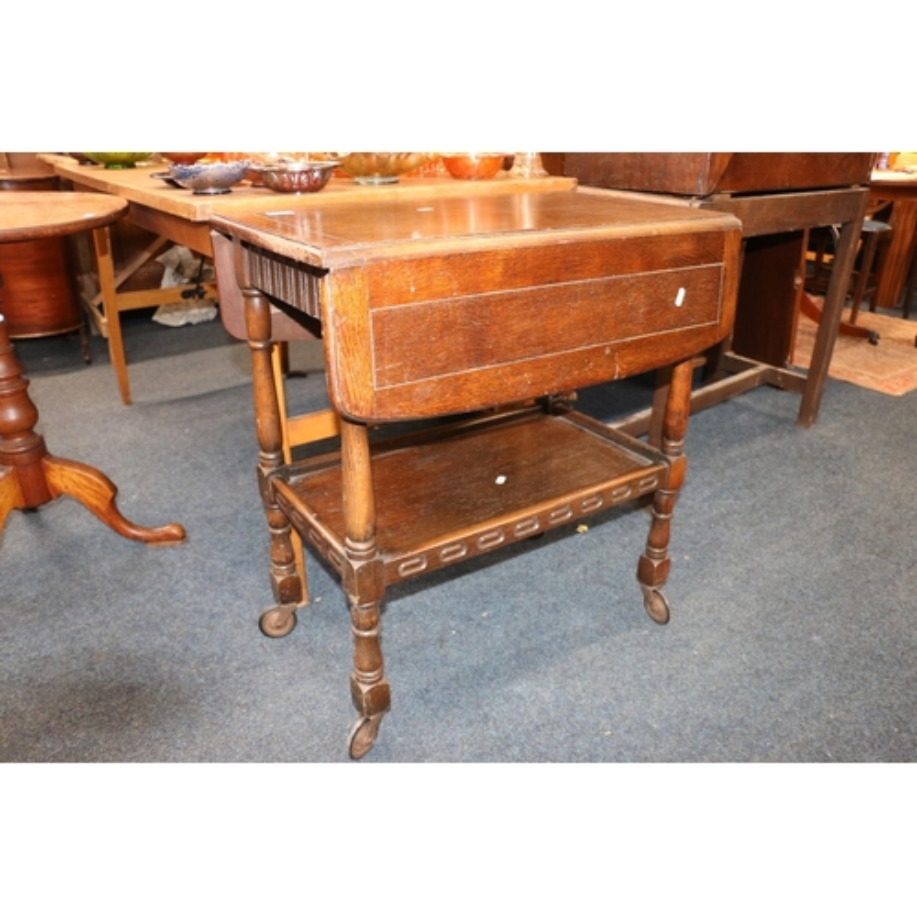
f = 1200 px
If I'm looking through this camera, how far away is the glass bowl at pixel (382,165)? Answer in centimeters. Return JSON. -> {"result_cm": 250.9}
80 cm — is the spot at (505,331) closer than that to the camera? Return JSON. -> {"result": false}
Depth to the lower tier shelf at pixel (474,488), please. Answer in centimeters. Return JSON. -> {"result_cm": 217.8}
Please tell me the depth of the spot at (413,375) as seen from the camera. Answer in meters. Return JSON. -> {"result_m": 1.785}
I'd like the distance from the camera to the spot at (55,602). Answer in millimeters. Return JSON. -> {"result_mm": 2402}
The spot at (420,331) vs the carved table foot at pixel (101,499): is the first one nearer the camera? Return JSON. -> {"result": true}
